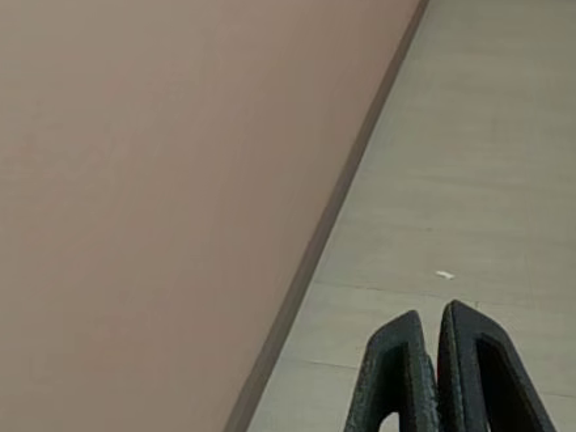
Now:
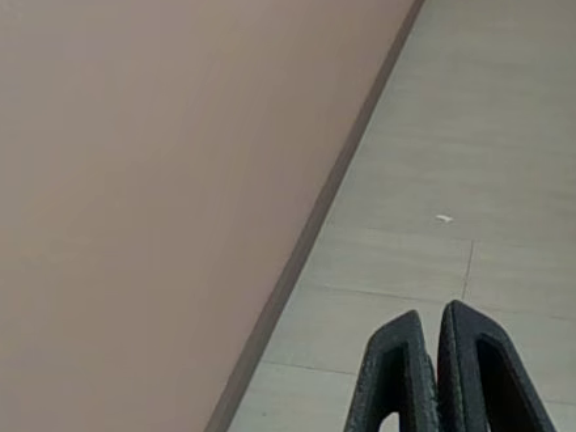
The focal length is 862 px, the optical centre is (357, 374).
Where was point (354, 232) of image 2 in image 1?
[344, 292]
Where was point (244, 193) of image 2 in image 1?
[210, 277]
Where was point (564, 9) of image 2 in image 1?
[571, 27]
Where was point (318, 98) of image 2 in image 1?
[302, 148]
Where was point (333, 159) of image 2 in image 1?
[321, 209]
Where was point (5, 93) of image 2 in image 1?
out of view
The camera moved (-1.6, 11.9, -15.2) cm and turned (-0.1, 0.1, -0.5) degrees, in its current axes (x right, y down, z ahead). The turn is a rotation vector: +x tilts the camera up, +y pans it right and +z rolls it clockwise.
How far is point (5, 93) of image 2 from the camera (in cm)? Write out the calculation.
In image 1: out of view, so can't triangulate
Estimated depth ~ 53.6 cm
